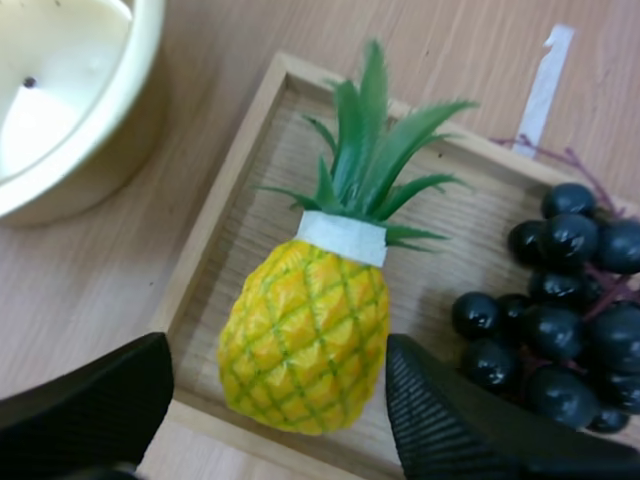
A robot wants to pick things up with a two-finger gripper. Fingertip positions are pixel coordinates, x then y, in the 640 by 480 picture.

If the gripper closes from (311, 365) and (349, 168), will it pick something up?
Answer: No

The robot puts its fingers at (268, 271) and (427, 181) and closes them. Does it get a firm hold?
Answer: No

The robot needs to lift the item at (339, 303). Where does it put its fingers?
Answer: [[255, 214], [413, 283]]

